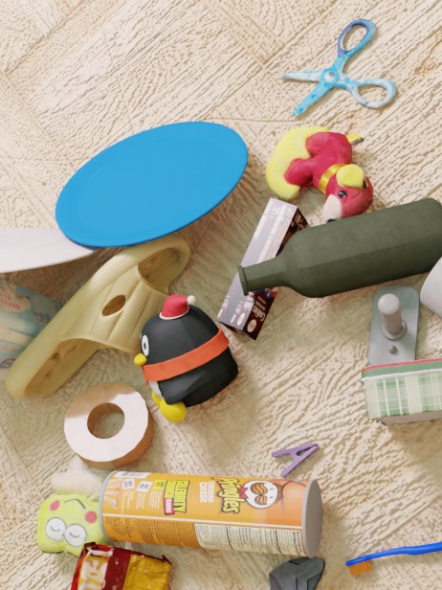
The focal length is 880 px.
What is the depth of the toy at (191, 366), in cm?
91.6
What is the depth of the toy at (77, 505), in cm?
96.0
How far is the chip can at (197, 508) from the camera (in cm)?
88.9
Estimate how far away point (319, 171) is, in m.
0.90
